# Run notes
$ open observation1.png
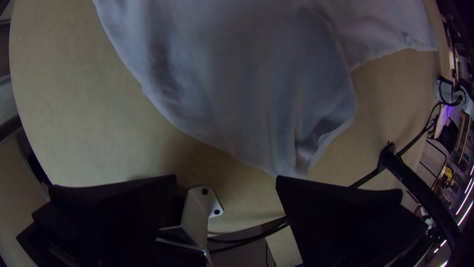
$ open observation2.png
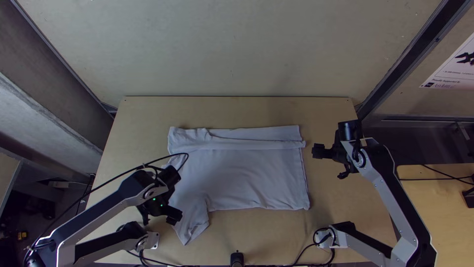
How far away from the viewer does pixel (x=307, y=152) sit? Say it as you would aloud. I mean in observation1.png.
seventeen centimetres
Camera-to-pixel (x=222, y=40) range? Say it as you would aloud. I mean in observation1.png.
thirteen centimetres
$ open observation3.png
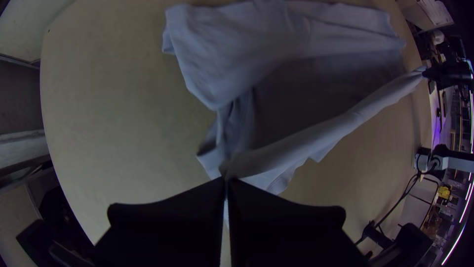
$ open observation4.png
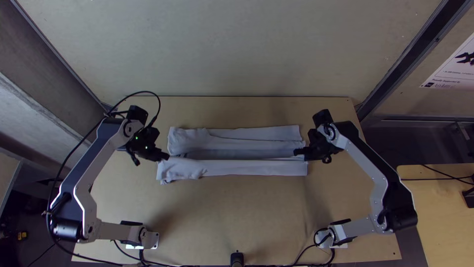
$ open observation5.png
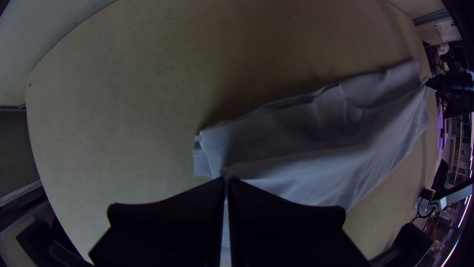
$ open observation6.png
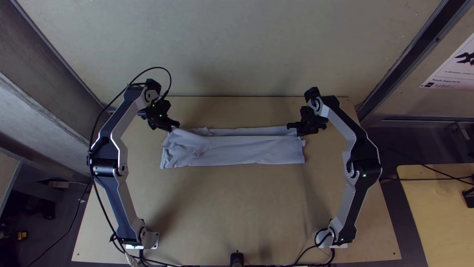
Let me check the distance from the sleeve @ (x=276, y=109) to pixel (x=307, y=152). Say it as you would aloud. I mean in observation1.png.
six centimetres
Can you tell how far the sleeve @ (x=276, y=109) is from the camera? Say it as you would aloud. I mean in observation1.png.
sixteen centimetres
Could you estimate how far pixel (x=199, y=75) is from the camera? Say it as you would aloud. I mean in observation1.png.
fourteen centimetres
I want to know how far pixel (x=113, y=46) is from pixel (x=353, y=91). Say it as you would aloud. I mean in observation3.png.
thirty-nine centimetres
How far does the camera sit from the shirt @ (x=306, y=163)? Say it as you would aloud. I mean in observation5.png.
fifteen centimetres
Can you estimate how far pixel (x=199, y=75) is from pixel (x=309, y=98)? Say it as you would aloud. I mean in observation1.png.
eleven centimetres
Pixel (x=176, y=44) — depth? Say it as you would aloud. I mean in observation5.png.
sixteen centimetres
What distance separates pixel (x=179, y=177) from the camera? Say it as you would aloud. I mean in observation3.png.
twenty-two centimetres
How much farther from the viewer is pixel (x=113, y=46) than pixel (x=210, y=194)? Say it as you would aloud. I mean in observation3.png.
twelve centimetres
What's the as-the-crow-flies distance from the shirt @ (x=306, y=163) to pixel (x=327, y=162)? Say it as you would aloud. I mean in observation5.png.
three centimetres
